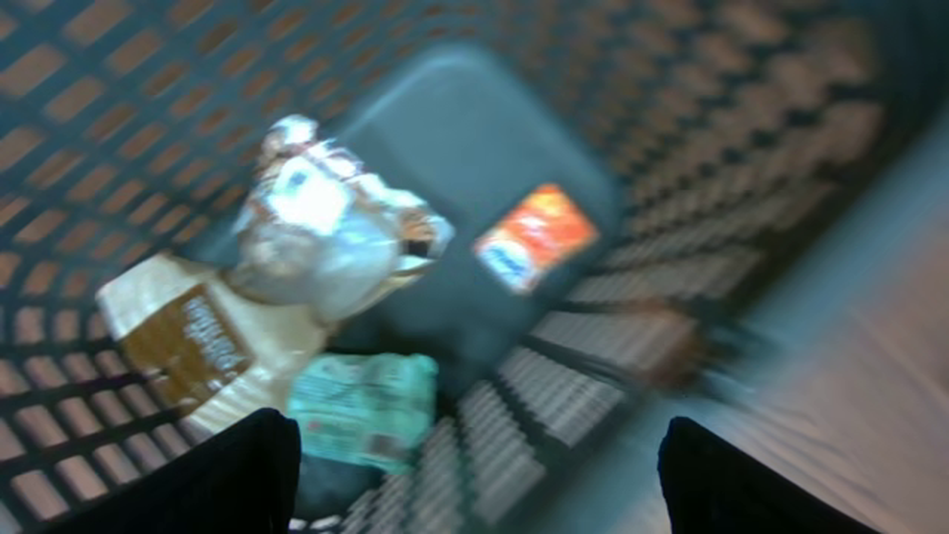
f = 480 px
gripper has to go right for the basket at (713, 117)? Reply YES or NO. YES
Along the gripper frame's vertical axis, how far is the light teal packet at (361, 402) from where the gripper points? The gripper's vertical error to the light teal packet at (361, 402), expressed in its own frame, is 6.0in down.
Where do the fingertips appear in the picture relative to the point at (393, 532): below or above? The fingertips appear above the point at (393, 532) in the picture.
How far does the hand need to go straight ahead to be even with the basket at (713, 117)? For the fingertips to be even with the basket at (713, 117), the arm must advance 7.8in.
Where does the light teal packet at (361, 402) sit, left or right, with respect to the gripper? Relative to my fingers, the light teal packet at (361, 402) is on my left.
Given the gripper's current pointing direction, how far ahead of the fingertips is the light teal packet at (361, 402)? For the fingertips to be even with the light teal packet at (361, 402), the arm must advance 7.2in.
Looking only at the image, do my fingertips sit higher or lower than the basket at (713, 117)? In the image, the fingertips appear lower than the basket at (713, 117).
